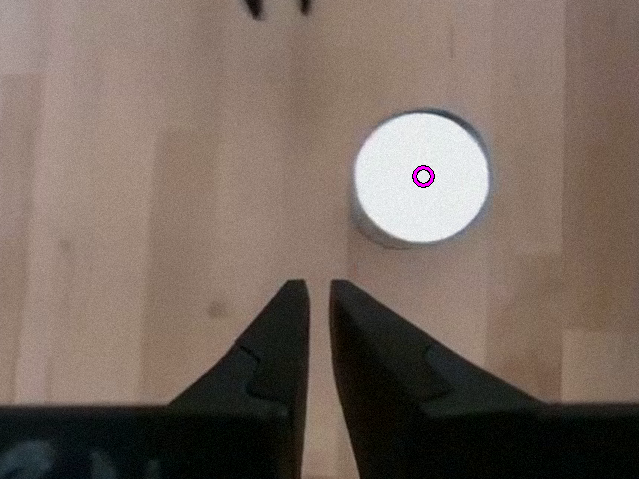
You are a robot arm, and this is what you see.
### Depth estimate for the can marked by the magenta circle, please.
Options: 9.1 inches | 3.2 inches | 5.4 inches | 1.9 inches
9.1 inches

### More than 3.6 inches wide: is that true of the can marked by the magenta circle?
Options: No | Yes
No

